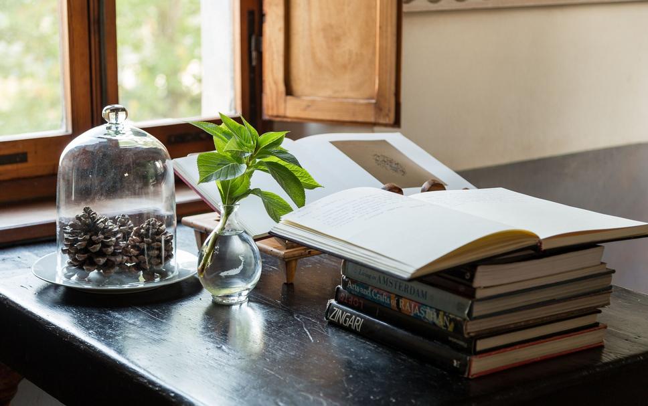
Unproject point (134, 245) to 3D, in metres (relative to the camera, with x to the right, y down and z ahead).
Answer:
(-0.27, 0.06, 1.09)

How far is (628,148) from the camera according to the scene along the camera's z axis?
2623 millimetres

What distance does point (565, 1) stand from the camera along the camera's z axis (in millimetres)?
2328

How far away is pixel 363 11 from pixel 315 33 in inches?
6.0

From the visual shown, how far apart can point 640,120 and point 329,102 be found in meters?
1.37

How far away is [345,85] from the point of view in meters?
1.81

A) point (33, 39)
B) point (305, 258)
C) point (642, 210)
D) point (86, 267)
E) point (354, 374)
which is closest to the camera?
point (354, 374)

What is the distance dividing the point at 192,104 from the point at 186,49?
405 mm

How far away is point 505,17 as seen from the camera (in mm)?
2191

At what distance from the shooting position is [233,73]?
203 centimetres

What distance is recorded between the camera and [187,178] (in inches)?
46.6

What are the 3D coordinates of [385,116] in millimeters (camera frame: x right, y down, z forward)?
(138, -192, 1725)

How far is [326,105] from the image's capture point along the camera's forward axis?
6.01 ft

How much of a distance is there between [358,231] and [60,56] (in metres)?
1.10

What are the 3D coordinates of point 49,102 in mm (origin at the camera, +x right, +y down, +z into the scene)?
(-624, -230, 1760)

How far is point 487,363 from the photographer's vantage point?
808 millimetres

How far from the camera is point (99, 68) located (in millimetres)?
1735

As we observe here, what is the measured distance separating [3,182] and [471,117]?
1229 millimetres

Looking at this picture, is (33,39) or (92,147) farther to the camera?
(33,39)

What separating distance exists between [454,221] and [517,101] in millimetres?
1540

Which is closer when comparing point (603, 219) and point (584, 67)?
point (603, 219)

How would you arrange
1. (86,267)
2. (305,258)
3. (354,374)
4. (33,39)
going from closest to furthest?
(354,374), (86,267), (305,258), (33,39)

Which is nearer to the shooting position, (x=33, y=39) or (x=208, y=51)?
(x=33, y=39)
